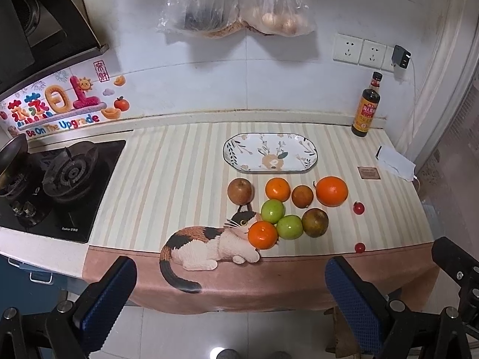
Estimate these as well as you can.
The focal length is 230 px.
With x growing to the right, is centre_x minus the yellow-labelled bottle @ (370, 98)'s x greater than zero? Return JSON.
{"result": "no"}

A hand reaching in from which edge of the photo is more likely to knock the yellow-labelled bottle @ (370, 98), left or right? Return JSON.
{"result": "right"}

